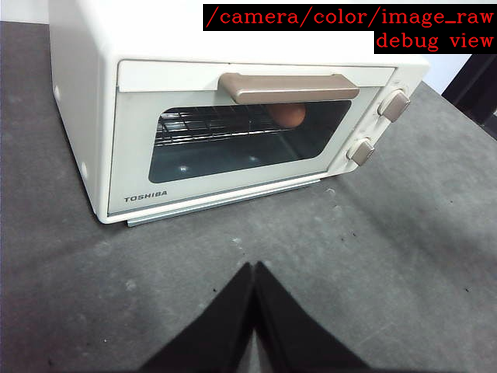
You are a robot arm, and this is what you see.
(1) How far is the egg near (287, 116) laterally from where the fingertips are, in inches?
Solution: Right: 1.3 inches
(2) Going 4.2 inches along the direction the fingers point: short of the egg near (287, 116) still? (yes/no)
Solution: Yes
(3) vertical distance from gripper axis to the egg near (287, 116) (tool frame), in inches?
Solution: Up: 0.5 inches
